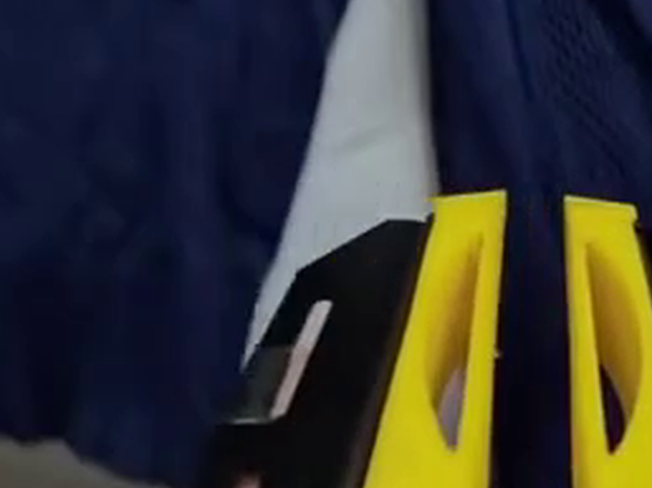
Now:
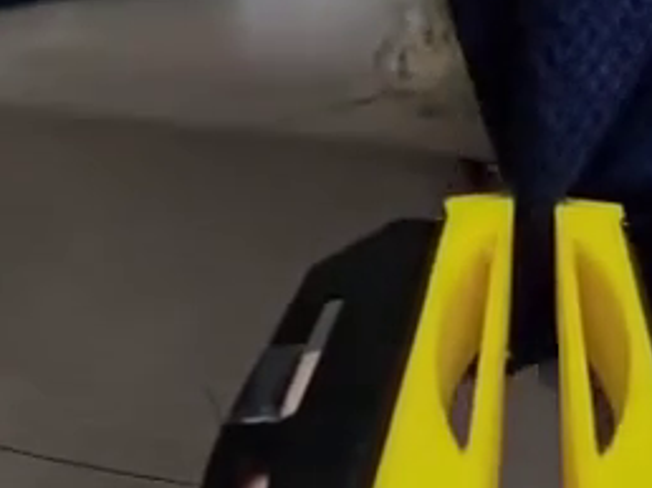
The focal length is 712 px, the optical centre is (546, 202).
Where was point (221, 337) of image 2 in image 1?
hidden
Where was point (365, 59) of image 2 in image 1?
out of view
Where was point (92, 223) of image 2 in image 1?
hidden
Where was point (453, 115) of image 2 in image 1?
out of view
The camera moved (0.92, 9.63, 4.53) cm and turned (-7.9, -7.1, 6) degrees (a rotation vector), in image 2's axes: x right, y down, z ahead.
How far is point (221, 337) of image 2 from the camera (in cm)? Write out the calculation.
Same point in image 1: hidden, so can't triangulate
Depth: about 81.7 cm
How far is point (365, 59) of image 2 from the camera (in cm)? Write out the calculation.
Same point in image 1: out of view, so can't triangulate
Depth: about 14.9 cm
